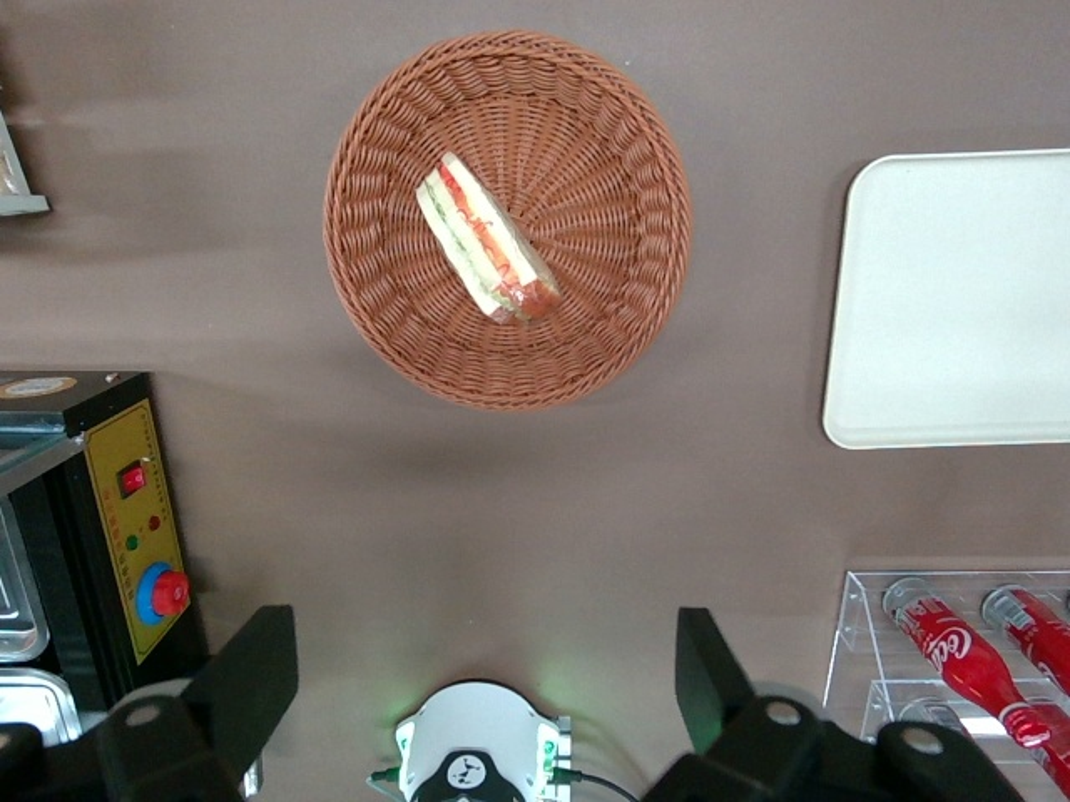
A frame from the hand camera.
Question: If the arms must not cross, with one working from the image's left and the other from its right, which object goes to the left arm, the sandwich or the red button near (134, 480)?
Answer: The red button

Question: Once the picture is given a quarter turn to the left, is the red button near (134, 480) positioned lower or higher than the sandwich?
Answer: Lower

